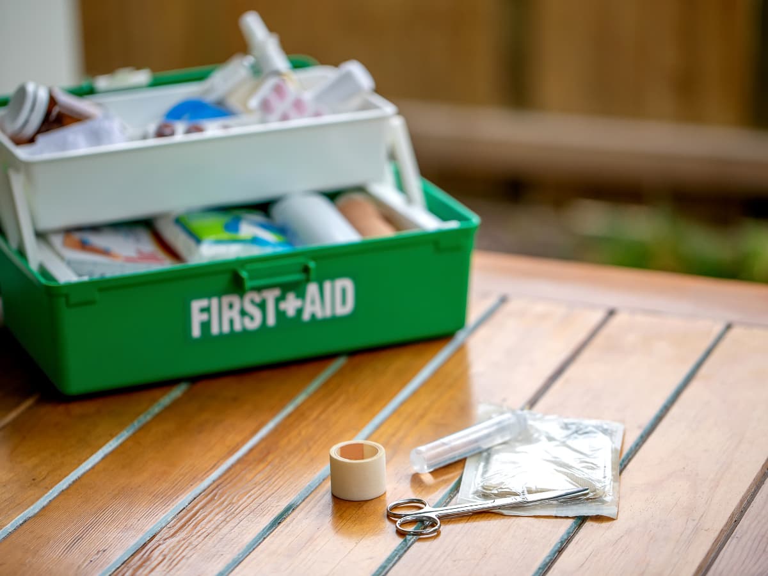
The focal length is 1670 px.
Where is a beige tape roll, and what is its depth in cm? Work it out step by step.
Location: (358, 470)
Edge pixels: (358, 440), (358, 500)
Span in pixels = 500 - 440 = 60 px
Real span ~ 3.5 cm
Depth = focal length * real span / span in pixels = 1670 * 3.5 / 60 = 97.4 cm
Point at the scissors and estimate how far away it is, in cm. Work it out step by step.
Location: (463, 509)
Edge pixels: (389, 517), (587, 491)
Span in pixels = sqrt((587 - 389)**2 + (517 - 491)**2) = 200 px
Real span ~ 11.5 cm
Depth = focal length * real span / span in pixels = 1670 * 11.5 / 200 = 96.0 cm
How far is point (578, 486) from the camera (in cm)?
98.4
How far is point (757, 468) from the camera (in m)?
1.015
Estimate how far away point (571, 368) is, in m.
1.147
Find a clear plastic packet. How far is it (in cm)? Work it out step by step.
Location: (550, 466)
Edge pixels: (464, 471), (617, 461)
Span in pixels = sqrt((617 - 464)**2 + (471 - 461)**2) = 153 px
Real span ~ 9.3 cm
Depth = focal length * real span / span in pixels = 1670 * 9.3 / 153 = 101.5 cm
